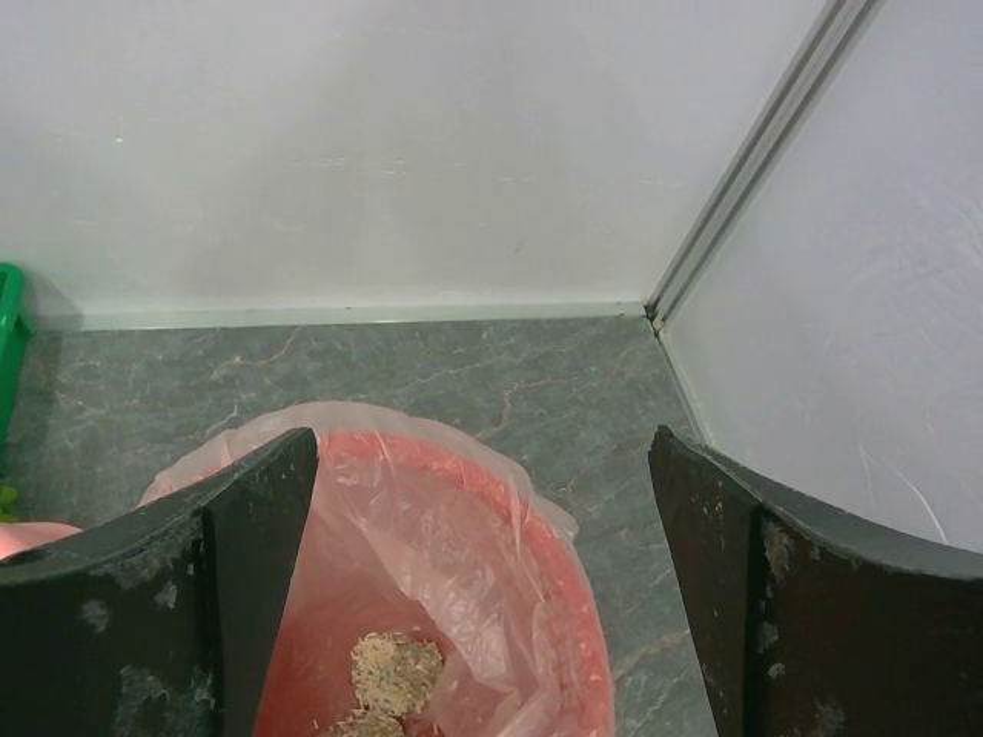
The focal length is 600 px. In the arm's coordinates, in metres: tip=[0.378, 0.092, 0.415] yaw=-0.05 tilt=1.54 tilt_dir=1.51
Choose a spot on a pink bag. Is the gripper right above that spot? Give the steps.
Pink bag: pixel (446, 538)
Spot straight below the gripper: (398, 701)
Offset right in the picture ≈ 0.015 m
Offset up in the picture ≈ 0.064 m
Picture right, in the arm's axes = (cos(yaw), sin(yaw)) = (cos(-0.05), sin(-0.05)) = (0.999, -0.050)
Picture up, in the arm's axes = (-sin(yaw), cos(yaw)) = (0.050, 0.999)
Move = offset right × picture right + offset up × picture up = 0.015 × (0.999, -0.050) + 0.064 × (0.050, 0.999) = (0.018, 0.063) m
Target = tip + move = (0.378, 0.092) + (0.018, 0.063) = (0.396, 0.155) m
Distance to move = √(0.018² + 0.063²) = 0.066 m
Lined up (within 0.02 m)? 0.066 ≥ 0.02, so no
